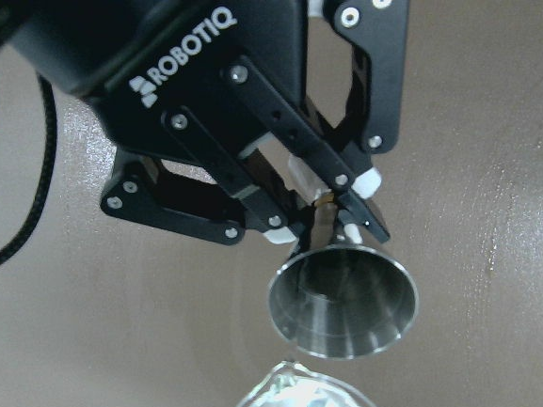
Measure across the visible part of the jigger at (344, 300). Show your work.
Physical span ~ 4.6 cm
Endpoints: (274, 325), (411, 278)
Span in pixels = sqrt((411 - 274)**2 + (325 - 278)**2) = 145 px
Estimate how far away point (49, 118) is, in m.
0.20
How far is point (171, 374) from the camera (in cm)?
45.2
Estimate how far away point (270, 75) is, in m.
0.14
